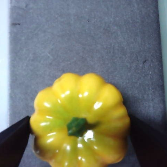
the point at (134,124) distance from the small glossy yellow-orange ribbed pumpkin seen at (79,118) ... 0.037 m
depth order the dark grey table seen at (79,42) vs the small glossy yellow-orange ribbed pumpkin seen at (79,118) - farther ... the dark grey table
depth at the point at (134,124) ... 0.106 m
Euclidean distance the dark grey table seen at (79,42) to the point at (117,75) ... 0.052 m
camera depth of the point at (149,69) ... 0.162 m
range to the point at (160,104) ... 0.159 m
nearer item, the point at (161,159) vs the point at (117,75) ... the point at (161,159)
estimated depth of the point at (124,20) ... 0.167 m
